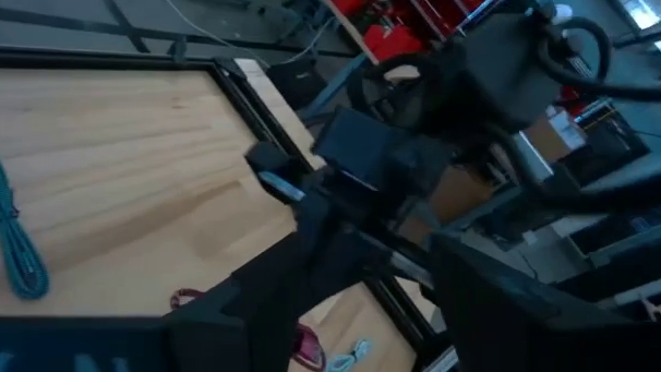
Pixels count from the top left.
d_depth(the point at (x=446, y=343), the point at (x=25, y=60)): 193 mm.
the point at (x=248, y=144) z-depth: 698 mm.
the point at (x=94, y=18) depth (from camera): 1802 mm.
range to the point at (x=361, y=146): 195 mm.
